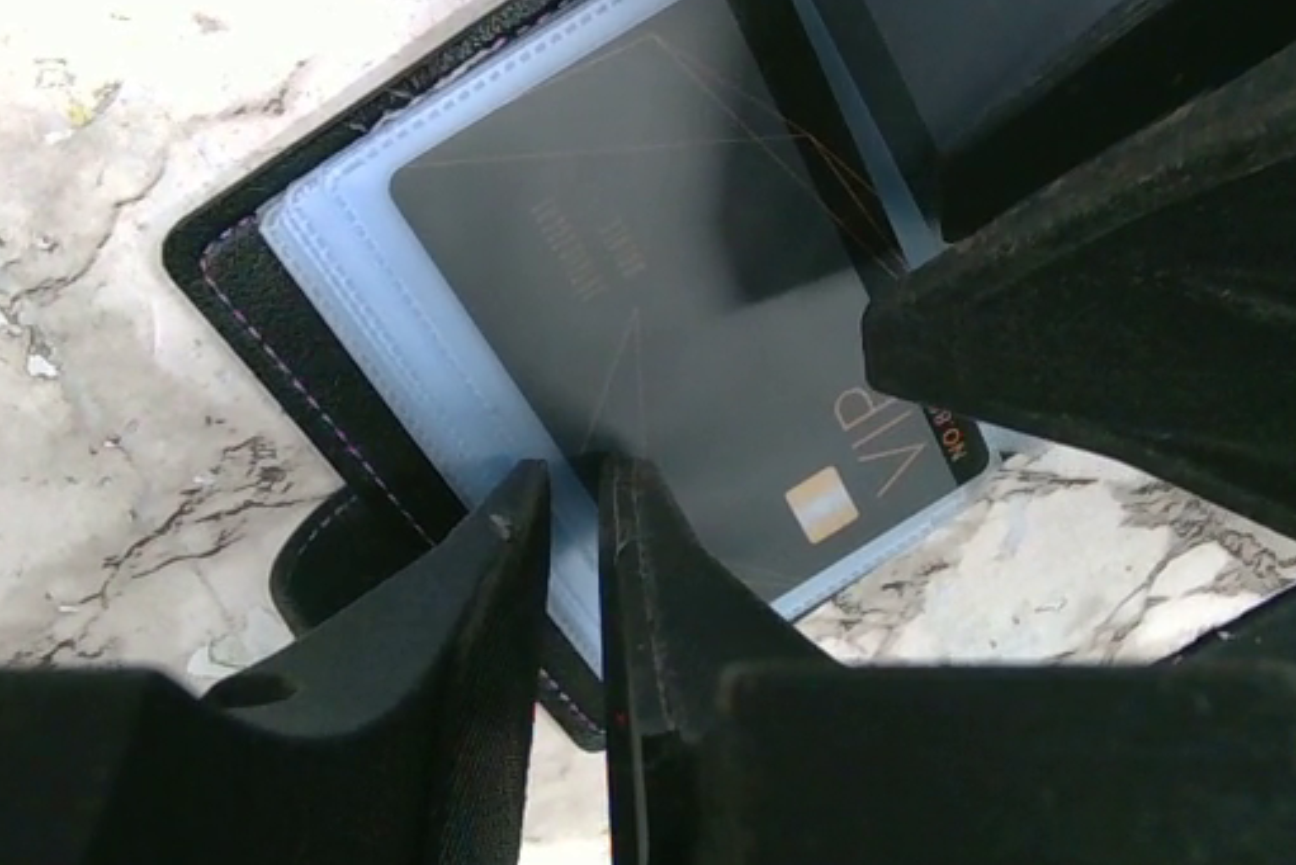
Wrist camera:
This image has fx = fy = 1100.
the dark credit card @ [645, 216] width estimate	5.3 centimetres.
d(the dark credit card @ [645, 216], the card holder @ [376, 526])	5.6 centimetres.
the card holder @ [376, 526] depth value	14.9 centimetres.
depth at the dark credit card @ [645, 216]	14.0 centimetres.
